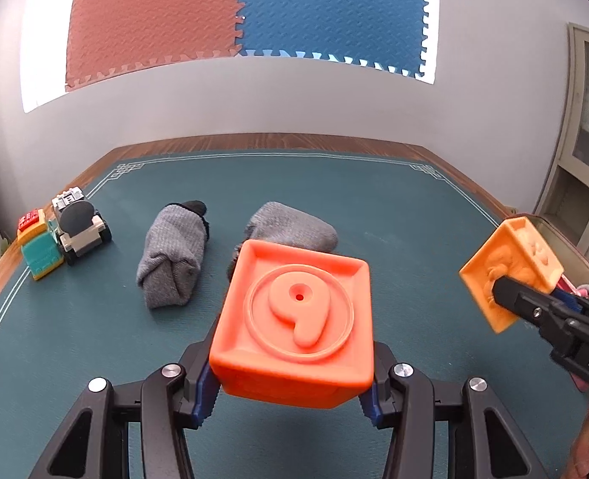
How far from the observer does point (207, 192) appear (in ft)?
1.213

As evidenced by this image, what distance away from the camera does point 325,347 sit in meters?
0.079

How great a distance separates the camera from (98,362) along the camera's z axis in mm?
143

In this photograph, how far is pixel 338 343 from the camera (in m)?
0.079

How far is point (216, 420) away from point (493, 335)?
249mm

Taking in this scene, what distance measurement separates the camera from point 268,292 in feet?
0.298

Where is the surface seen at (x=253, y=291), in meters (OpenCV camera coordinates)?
(-0.014, 0.018, 0.089)

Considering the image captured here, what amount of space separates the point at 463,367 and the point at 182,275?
0.241m

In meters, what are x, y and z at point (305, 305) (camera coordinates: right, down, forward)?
(0.004, 0.022, 0.087)

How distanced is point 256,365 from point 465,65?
100.9cm

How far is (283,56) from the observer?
0.599 m

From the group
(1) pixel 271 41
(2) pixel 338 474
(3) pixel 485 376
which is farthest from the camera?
(1) pixel 271 41

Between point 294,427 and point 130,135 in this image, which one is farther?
point 130,135

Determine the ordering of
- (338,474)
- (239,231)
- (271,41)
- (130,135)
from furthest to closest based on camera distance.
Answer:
(130,135) > (271,41) > (239,231) > (338,474)

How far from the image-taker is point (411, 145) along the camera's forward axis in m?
0.741

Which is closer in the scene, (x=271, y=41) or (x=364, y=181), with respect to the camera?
(x=364, y=181)

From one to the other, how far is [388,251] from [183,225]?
215 millimetres

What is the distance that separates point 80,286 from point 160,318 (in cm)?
11.3

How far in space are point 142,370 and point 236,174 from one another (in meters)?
0.345

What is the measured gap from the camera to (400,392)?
0.068 meters

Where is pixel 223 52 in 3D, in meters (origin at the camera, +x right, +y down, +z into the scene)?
(-0.188, -0.512, 0.563)

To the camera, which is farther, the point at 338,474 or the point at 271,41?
the point at 271,41

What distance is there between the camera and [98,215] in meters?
0.262
